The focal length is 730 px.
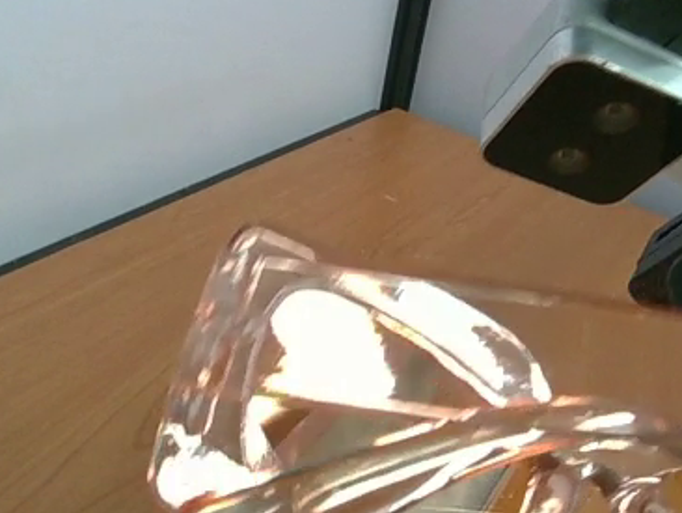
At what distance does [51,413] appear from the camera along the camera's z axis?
0.44m

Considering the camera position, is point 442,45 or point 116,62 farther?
point 442,45

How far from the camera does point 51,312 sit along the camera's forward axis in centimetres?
52.3

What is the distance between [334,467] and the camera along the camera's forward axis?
9.2 centimetres

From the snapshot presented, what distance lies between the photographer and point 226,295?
0.10m

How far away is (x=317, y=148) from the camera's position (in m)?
0.82

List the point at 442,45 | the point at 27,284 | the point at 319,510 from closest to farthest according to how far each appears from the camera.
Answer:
1. the point at 319,510
2. the point at 27,284
3. the point at 442,45

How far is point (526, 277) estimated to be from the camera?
0.65m

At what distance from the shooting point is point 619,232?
747mm

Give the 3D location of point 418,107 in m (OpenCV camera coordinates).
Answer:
(0.104, -0.197, 0.992)

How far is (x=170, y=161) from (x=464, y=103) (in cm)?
41.0

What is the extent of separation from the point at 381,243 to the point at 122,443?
0.31m

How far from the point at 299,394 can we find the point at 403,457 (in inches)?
0.63

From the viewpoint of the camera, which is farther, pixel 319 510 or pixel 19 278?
pixel 19 278

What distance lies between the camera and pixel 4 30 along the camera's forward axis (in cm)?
52.5

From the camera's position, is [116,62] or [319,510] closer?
[319,510]

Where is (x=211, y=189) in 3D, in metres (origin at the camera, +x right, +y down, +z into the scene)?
(-0.123, -0.062, 0.704)

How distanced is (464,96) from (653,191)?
0.26 meters

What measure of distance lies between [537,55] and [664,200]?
72.7 cm

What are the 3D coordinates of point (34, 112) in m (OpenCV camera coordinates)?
(-0.234, -0.109, 0.571)

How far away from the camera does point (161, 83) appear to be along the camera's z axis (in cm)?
66.7

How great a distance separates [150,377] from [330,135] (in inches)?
19.17

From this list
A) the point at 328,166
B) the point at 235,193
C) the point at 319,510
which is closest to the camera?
the point at 319,510
